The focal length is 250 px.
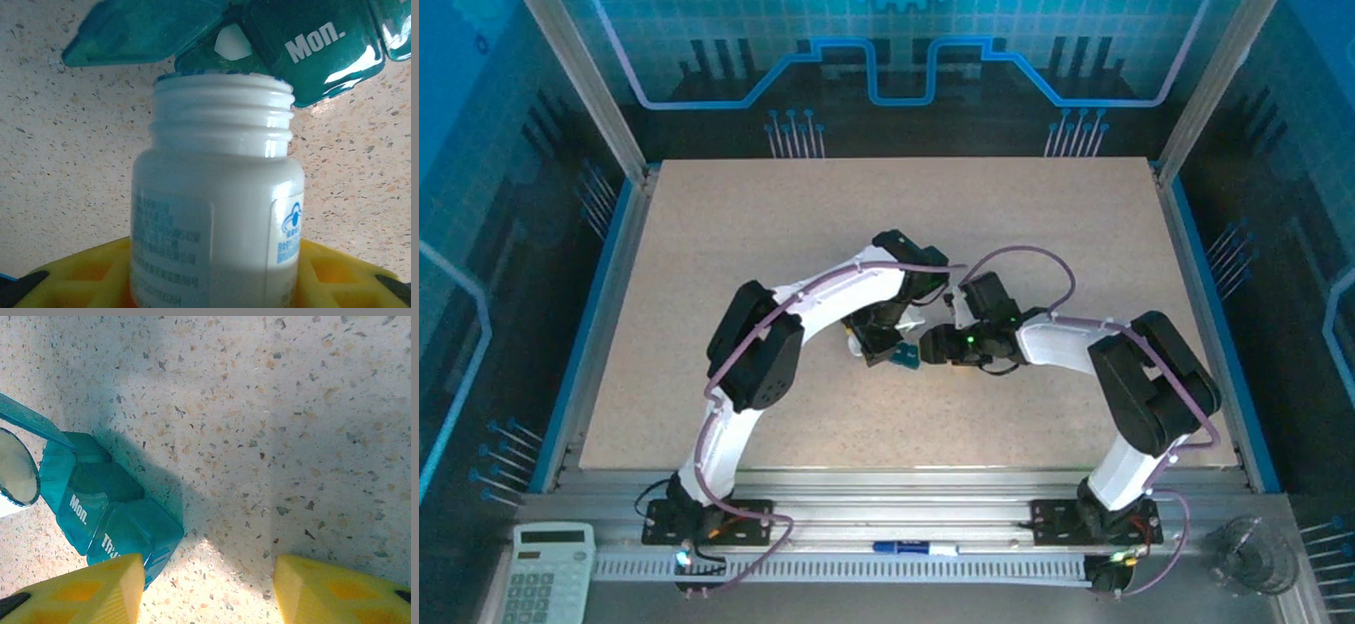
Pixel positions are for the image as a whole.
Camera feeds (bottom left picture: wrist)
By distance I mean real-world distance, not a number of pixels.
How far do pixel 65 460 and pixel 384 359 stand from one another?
5.19 inches

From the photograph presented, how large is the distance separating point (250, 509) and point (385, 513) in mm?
43

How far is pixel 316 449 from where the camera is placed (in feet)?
0.274

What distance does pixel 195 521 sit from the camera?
0.111m

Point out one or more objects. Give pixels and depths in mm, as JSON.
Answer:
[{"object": "pill box", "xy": [110, 509], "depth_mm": 108}]

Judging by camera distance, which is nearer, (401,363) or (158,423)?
(401,363)

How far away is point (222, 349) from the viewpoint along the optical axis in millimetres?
98

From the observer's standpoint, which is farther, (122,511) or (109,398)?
(109,398)

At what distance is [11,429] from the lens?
0.196 metres

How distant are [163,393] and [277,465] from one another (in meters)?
0.062

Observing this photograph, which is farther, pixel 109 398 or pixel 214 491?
pixel 109 398

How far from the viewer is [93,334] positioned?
0.137 meters

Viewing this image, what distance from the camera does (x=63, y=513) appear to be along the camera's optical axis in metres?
0.122

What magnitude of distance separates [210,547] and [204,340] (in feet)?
0.282

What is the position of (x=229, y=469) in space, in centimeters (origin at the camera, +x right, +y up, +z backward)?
(0.9, 0.1, -10.1)

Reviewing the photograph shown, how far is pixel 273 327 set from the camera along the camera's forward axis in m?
0.088

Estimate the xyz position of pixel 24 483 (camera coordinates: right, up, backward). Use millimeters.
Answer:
(-76, -5, -104)

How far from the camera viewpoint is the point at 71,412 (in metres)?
0.153
